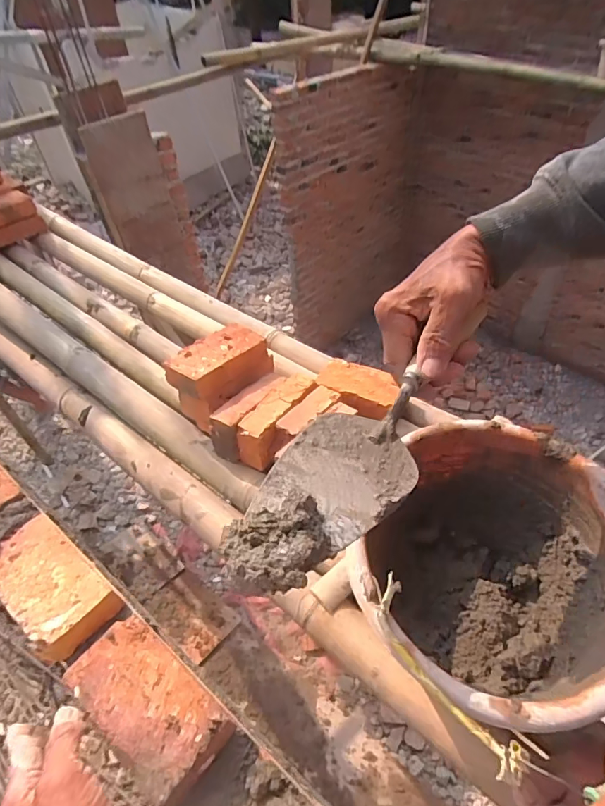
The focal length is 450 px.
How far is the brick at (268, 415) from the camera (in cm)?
71.4
